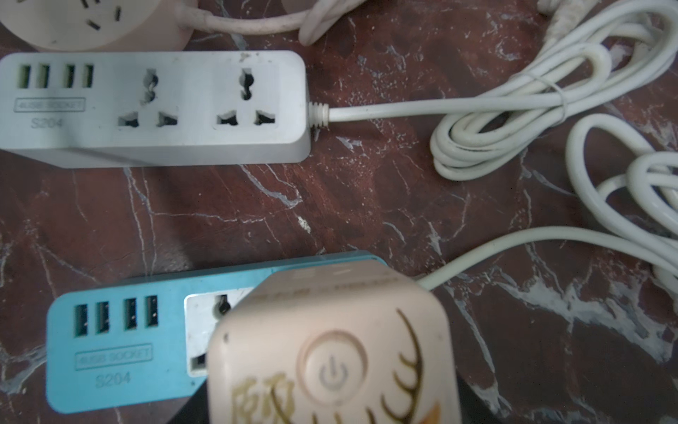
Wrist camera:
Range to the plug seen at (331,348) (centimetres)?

5.2 cm

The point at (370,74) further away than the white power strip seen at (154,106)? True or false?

True

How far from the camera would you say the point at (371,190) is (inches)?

6.0 in

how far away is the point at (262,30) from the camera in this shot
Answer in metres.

0.141 m

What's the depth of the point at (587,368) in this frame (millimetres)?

143 mm

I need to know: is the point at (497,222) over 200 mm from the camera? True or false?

False

